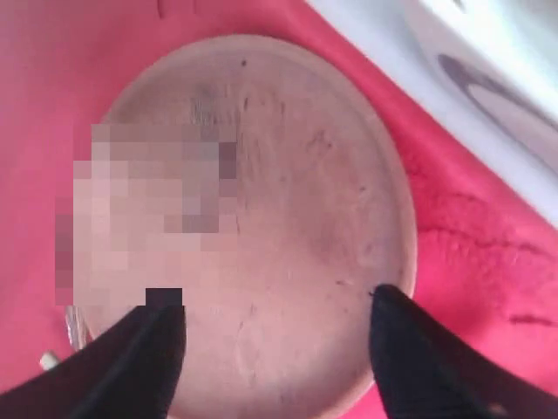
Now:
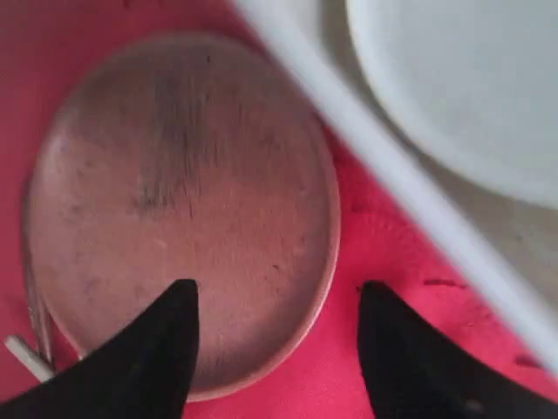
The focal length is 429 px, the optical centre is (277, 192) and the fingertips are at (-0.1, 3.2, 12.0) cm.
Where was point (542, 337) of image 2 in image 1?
out of view
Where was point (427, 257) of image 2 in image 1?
[516, 288]
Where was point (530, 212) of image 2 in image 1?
out of view
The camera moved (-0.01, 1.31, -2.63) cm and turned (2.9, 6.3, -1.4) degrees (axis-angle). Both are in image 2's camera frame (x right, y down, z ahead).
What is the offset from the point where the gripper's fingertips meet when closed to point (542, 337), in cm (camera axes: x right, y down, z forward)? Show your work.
In image 1: out of view, so can't triangulate
Depth ≈ 14.9 cm
Right of the camera = (x - centre x) × depth / focal length = (542 - 277) × 14.9 / 429 = 9.2 cm
Down from the camera = (y - centre y) × depth / focal length = (337 - 192) × 14.9 / 429 = 5.0 cm
From the fingertips = (right, down, depth) - fingertips = (9.2, 5.0, 14.9) - (-0.1, 3.2, 12.0) = (9.3, 1.8, 2.9) cm
If I closed now, would that point be between the fingertips? no
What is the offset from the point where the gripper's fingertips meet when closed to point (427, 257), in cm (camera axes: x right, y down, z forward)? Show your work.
In image 1: (516, 288)
Lens distortion: small
Without the rotation = (516, 288) rotated by (-2.9, -6.3, 1.4) degrees = (458, 310)
Shift in y = 310 - 257 = 53 px
Pixels from centre = 310 - 192 = 118 px
Depth = (focal length × move down - pixels from centre × move ahead) / shift = (429 × 1.31 - 118 × (-2.63)) / 53 = (561.99 - (-310.34)) / 53 = 872.33 / 53 = 16.5 cm
Right of the camera = (x - centre x) × depth / focal length = (427 - 277) × 16.5 / 429 = 5.8 cm
Down from the camera = (y - centre y) × depth / focal length = (257 - 192) × 16.5 / 429 = 2.5 cm
From the fingertips = (right, down, depth) - fingertips = (5.8, 2.5, 16.5) - (-0.1, 3.2, 12.0) = (5.9, -0.7, 4.5) cm
If I closed now, would that point be between the fingertips? no
